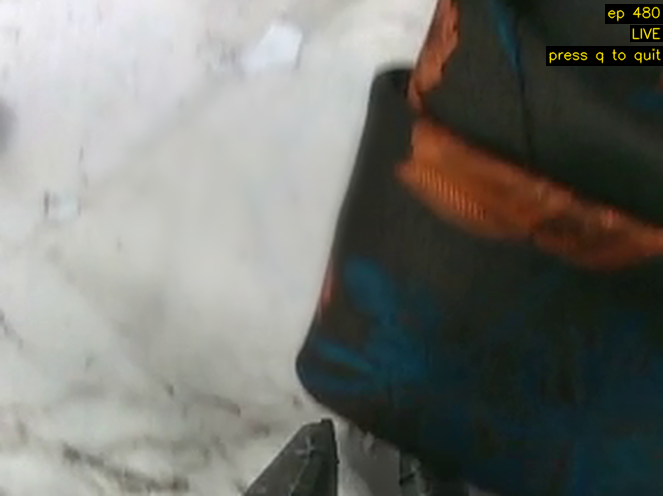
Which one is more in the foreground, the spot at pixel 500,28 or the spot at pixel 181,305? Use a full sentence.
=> Of the spot at pixel 500,28 and the spot at pixel 181,305, the shallower in depth is the spot at pixel 500,28.
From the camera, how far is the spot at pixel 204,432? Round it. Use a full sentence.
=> The distance from the camera to the spot at pixel 204,432 is 17 cm.
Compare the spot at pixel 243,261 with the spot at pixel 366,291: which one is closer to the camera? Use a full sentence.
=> In the comparison between the spot at pixel 243,261 and the spot at pixel 366,291, the closer to the camera is the spot at pixel 366,291.
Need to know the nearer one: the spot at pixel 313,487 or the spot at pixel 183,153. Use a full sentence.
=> In this photo, of the spot at pixel 313,487 and the spot at pixel 183,153, the one closer to the camera is the spot at pixel 313,487.
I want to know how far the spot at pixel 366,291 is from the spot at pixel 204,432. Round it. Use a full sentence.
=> Measured point to point, the spot at pixel 366,291 and the spot at pixel 204,432 are 7 cm apart.
